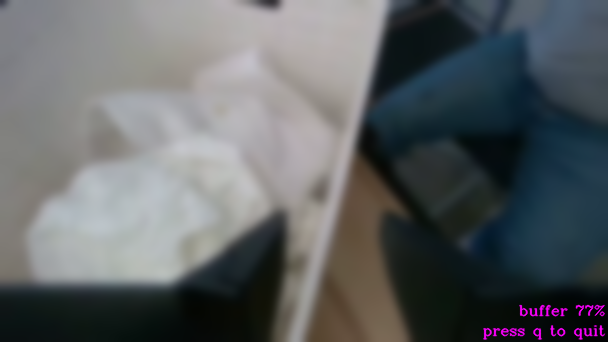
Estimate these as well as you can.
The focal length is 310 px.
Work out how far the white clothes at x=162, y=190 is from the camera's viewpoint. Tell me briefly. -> Roughly 23.9 cm from the viewpoint.
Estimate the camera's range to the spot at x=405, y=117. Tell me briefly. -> The camera is 82.4 cm from the spot at x=405, y=117.
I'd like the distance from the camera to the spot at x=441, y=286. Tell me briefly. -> About 6.6 cm.
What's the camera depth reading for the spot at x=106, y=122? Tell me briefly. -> Its depth is about 33.8 cm.
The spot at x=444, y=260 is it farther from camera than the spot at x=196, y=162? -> nope
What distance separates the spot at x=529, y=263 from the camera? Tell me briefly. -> It's 59.8 cm away.
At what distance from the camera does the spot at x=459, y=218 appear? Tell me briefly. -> The depth is 123.2 cm.
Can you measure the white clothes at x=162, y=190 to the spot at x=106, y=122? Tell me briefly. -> They're about 16.4 cm apart.
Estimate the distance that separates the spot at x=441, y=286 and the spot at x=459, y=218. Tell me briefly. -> approx 131.4 cm
